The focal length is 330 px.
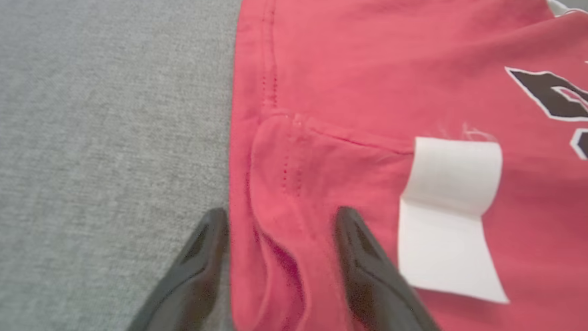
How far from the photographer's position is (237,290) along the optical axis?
0.081 m

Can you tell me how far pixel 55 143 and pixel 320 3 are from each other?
0.163 metres

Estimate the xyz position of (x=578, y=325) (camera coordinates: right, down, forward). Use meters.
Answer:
(0.077, 0.043, 0.085)

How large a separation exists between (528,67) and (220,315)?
0.655 ft

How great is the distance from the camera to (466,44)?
7.18 inches

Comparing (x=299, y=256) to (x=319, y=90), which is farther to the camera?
(x=319, y=90)

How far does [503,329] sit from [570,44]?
198 millimetres

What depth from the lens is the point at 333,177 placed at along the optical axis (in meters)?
0.111

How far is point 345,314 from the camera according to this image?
0.078 meters

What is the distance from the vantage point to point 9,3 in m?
0.159

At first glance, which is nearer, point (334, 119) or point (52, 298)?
point (52, 298)

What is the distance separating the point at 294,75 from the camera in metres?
0.144

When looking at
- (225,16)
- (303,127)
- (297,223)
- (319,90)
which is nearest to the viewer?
(297,223)

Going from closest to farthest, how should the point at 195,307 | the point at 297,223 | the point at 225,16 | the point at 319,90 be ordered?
the point at 195,307 < the point at 297,223 < the point at 319,90 < the point at 225,16

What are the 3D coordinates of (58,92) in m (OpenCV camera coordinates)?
(-0.088, -0.027, 0.119)

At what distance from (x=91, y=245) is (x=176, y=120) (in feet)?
0.175

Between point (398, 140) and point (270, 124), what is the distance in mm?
48

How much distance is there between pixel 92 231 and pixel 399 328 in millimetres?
82

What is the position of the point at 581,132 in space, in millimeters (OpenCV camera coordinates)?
(126, -15, 146)

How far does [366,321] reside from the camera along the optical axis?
78 mm

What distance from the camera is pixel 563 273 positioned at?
0.314 ft

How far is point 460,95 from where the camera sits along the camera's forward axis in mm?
156

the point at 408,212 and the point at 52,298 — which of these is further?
the point at 408,212
